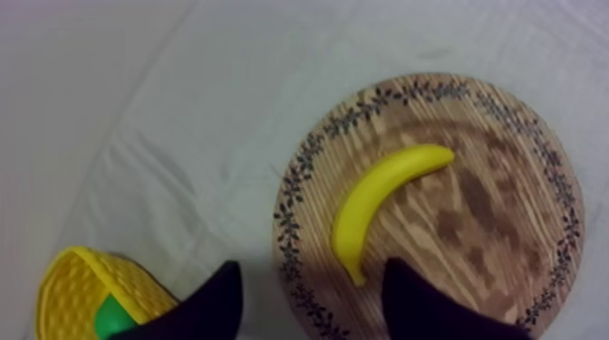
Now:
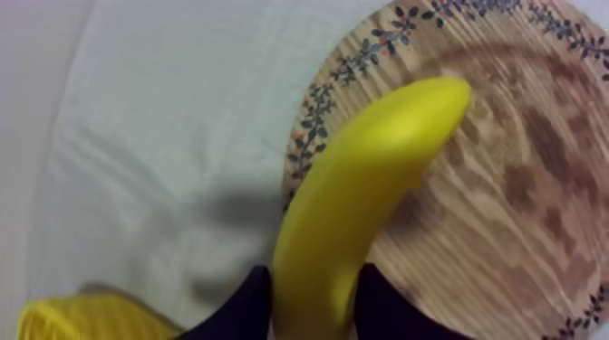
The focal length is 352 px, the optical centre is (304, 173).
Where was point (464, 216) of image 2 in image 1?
[402, 242]
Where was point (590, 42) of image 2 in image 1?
[524, 123]
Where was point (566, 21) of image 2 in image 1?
[506, 106]
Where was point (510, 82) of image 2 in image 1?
[452, 149]
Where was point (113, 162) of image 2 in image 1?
[157, 162]
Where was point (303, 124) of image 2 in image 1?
[298, 159]
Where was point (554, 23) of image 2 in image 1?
[494, 108]
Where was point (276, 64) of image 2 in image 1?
[290, 115]
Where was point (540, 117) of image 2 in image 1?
[473, 176]
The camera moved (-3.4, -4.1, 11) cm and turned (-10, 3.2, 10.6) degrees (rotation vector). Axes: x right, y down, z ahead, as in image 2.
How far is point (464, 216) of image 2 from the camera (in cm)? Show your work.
In image 1: (402, 242)
Lens distortion: too large to triangulate
Estimated depth: about 24.5 cm
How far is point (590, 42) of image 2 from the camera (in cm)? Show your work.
In image 1: (524, 123)
Lens distortion: too large to triangulate
Estimated depth: about 19.7 cm
